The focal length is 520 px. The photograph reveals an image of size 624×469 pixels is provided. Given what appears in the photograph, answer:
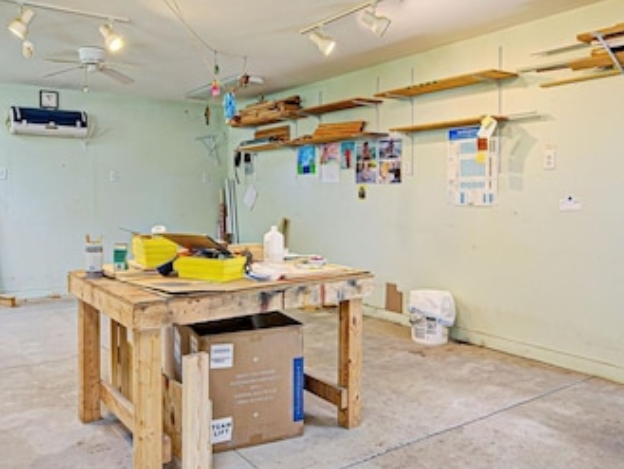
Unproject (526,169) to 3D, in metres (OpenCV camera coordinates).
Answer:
(1.53, -0.47, 3.98)

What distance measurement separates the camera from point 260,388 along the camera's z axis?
244 cm

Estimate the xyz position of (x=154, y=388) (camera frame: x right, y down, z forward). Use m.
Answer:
(-0.62, 0.59, 1.97)

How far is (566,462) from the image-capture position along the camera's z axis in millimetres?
2437

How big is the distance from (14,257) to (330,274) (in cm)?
467

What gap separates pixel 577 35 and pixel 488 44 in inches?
28.1

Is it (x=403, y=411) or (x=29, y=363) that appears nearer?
(x=403, y=411)

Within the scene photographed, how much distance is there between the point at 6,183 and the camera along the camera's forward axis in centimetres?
559

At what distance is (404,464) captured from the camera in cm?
235

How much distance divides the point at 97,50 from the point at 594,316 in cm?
427

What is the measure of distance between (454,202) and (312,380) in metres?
2.23

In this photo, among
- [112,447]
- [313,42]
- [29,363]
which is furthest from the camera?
[313,42]

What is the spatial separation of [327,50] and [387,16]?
0.47m

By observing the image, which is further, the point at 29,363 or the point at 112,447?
the point at 29,363

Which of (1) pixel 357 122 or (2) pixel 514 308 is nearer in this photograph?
(2) pixel 514 308

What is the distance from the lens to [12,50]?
14.0 feet

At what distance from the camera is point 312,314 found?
5.31 metres

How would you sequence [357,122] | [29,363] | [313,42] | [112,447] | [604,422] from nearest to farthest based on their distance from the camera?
1. [112,447]
2. [604,422]
3. [29,363]
4. [313,42]
5. [357,122]

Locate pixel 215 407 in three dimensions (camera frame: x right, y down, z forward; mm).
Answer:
(-448, 778, 2327)

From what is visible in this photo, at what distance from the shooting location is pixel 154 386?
6.45 ft

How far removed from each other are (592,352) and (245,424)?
2.49m

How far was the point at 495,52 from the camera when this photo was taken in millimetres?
4094

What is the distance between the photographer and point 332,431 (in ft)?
8.66
